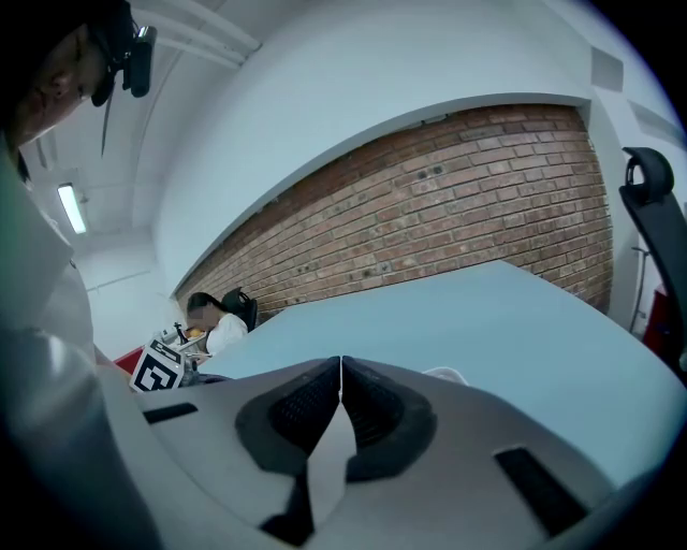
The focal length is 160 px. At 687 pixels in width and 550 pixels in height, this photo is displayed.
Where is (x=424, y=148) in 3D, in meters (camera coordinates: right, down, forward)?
(0.353, -0.549, 0.552)

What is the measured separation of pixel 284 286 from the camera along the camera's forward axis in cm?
104.8

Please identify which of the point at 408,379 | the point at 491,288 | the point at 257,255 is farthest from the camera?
the point at 257,255

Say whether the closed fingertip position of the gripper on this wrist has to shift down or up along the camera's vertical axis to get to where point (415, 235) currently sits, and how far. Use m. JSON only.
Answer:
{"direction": "up", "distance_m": 0.229}

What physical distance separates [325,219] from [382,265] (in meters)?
0.377

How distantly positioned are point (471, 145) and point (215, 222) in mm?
1602

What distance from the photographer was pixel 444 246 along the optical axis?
632 millimetres

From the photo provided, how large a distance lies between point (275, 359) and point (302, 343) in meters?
0.098

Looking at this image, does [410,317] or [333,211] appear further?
[333,211]

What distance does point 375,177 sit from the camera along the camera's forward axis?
670 millimetres

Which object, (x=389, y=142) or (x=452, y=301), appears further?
(x=389, y=142)

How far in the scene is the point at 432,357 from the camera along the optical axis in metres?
0.260

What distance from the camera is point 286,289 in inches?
41.48

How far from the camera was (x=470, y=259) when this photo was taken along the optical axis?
598 millimetres

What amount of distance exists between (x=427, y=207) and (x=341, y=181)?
0.423 meters

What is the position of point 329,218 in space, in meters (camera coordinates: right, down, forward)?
(-0.072, -0.294, 0.808)

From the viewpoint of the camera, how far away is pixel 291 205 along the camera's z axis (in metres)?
0.873

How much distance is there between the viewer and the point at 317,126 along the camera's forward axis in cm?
56.8

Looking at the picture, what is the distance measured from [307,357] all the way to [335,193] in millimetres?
725

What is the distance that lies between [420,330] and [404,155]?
709 millimetres

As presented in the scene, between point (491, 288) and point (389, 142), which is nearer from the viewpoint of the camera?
point (491, 288)

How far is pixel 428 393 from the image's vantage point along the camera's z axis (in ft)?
0.189

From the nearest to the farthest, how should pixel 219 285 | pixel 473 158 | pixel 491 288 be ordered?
pixel 491 288 → pixel 473 158 → pixel 219 285

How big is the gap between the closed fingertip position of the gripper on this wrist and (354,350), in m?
0.296

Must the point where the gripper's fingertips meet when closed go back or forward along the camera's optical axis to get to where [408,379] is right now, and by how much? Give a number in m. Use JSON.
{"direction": "back", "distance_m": 0.035}

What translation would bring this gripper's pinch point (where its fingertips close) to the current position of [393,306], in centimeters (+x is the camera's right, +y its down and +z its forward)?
(18.0, 5.4, 42.9)

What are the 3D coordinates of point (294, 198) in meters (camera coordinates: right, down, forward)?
(-0.275, -0.441, 0.851)
